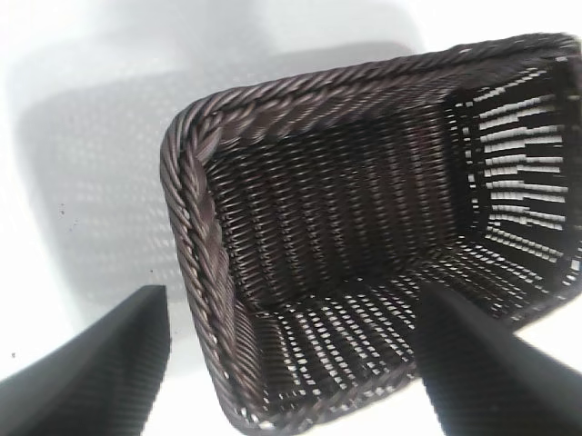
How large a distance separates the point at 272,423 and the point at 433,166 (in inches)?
9.49

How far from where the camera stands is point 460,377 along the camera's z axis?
9.4 cm

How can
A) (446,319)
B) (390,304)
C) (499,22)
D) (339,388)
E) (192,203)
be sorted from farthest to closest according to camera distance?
(499,22) → (390,304) → (339,388) → (192,203) → (446,319)

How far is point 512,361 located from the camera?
79 millimetres

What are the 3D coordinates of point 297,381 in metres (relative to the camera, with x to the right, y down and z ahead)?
(0.001, 0.104, 0.281)

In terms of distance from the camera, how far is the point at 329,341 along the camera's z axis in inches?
12.12

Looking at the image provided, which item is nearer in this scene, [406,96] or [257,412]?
[257,412]

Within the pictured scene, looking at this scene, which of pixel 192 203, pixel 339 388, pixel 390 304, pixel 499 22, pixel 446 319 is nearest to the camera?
pixel 446 319

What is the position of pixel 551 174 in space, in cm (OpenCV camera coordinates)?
(18.2, -2.2, 33.7)

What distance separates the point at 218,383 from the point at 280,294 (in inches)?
4.62

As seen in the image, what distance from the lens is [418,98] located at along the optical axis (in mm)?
347

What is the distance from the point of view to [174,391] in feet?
1.129

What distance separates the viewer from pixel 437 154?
1.282 feet

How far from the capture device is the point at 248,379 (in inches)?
10.06

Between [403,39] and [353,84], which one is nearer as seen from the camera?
[353,84]

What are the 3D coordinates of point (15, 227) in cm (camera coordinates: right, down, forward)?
(-17.4, 1.3, 29.3)

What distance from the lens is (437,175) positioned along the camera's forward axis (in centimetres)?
39.3

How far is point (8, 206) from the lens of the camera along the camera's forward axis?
0.290 meters

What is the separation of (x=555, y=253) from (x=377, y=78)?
199 millimetres

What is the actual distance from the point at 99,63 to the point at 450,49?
21.7 centimetres

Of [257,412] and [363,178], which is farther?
[363,178]

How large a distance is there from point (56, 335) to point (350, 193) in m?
0.227

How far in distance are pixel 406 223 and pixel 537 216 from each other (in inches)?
3.78
